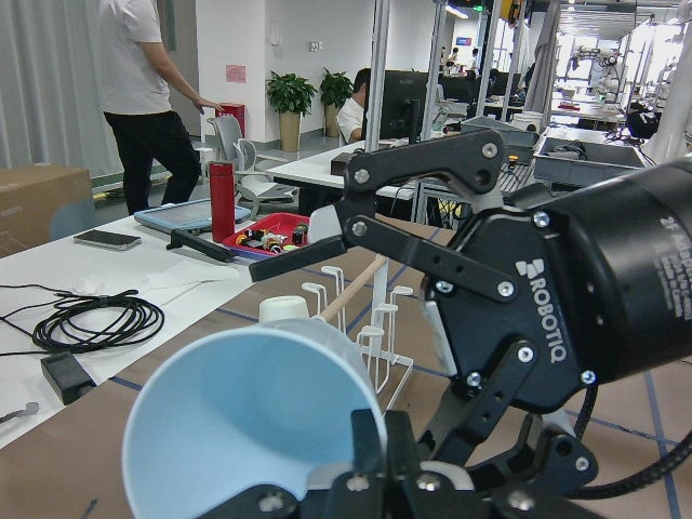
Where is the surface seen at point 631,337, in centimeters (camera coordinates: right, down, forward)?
(9.7, 2.6, 17.1)

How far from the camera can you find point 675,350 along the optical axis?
0.582 ft

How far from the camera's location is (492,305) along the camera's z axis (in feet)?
0.619

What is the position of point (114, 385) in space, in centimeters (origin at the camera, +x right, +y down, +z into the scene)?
(-32.1, 17.0, 68.7)

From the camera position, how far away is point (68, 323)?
955 mm

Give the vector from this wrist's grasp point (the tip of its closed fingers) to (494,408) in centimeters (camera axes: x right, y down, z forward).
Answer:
(4.3, -0.2, 3.0)

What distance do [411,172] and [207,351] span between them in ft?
0.322

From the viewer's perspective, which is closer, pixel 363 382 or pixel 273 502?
pixel 273 502

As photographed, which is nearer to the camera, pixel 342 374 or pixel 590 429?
pixel 342 374

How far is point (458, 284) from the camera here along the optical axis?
18.4cm

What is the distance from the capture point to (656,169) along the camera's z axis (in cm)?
19.3

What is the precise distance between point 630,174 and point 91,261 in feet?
4.196

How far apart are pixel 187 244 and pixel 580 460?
1255 millimetres

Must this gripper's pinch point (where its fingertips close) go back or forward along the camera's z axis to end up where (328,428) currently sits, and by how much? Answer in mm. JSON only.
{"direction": "forward", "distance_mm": 44}

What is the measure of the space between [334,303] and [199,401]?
0.399 meters

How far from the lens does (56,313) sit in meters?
0.971

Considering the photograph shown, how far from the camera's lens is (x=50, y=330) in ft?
3.021

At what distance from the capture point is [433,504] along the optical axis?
0.106m

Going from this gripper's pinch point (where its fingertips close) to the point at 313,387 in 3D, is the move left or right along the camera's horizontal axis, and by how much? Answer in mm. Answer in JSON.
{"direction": "left", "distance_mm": 27}

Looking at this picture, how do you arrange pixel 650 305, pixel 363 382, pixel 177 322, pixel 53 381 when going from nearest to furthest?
pixel 363 382 → pixel 650 305 → pixel 53 381 → pixel 177 322

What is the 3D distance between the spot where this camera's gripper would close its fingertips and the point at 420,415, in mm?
545

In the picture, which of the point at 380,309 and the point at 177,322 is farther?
the point at 177,322

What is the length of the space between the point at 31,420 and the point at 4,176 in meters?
2.664

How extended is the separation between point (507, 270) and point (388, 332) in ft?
2.179

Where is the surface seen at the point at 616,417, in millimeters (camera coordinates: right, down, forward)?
(375, 219, 701)

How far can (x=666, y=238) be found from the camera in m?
0.171

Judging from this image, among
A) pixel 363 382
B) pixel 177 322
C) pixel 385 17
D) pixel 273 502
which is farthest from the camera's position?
pixel 385 17
